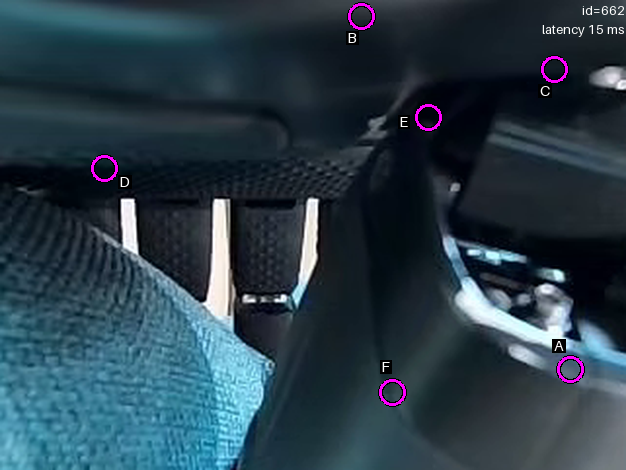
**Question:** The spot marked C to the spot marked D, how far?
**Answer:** About 5.5 cm.

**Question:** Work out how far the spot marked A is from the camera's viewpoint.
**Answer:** About 5.7 cm.

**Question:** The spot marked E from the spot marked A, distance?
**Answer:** About 2.8 cm.

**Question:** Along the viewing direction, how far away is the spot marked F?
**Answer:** About 6.4 cm.

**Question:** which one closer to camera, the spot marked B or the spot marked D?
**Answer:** The spot marked B.

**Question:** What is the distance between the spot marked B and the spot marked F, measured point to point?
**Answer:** About 3.8 cm.

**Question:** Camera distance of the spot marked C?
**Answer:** About 5.9 cm.

